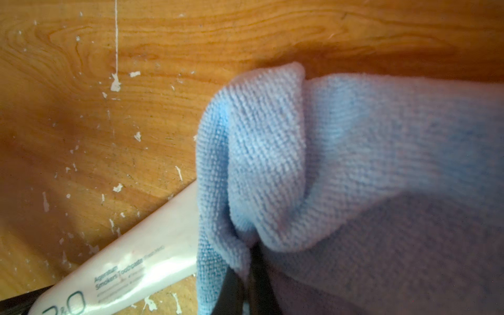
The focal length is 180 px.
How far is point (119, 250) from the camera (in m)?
0.123
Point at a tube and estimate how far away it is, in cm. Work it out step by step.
Location: (149, 258)
Edge pixels: (109, 244), (147, 295)
Size in the image = sqrt((147 - 109)**2 + (295 - 244)**2) = 64 px
Real size ~ 4.3 cm
Distance = focal length * real size / size in the image = 180 * 4.3 / 64 = 12.1 cm
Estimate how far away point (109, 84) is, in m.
0.141
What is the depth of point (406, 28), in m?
0.081
